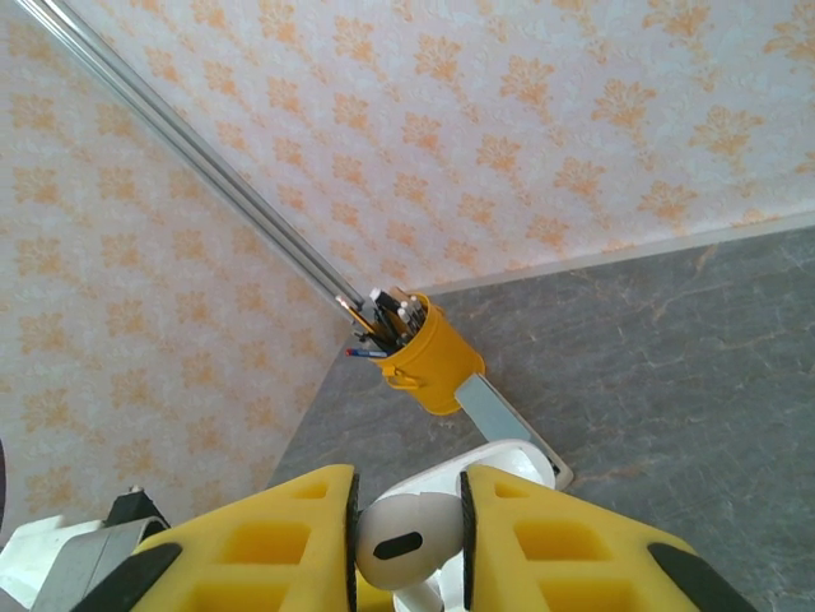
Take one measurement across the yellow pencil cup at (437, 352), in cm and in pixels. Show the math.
Actual size ~ 8.4 cm
Edge pixels: (409, 392), (454, 330)
Size in pixels = sqrt((454 - 409)**2 + (392 - 330)**2) = 77 px
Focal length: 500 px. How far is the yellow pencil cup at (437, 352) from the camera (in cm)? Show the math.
Distance from the camera = focal length * actual size / size in pixels = 500 * 8.4 / 77 = 54.5 cm
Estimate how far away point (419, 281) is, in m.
0.829
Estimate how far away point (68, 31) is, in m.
0.655
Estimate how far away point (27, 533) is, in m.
0.146
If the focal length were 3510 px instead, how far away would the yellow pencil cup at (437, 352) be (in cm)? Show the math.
Distance from the camera = focal length * actual size / size in pixels = 3510 * 8.4 / 77 = 382.9 cm
